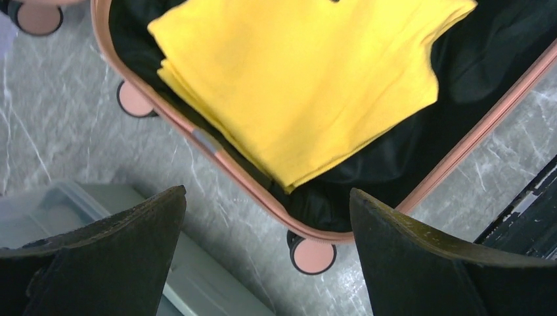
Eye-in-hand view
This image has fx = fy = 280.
Using the camera's axis convention (x right, y down, z forward), give the vector in centimeters that goes from the gripper's fingertips to the pink wheel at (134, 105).
(-17.7, -8.7, 21.0)
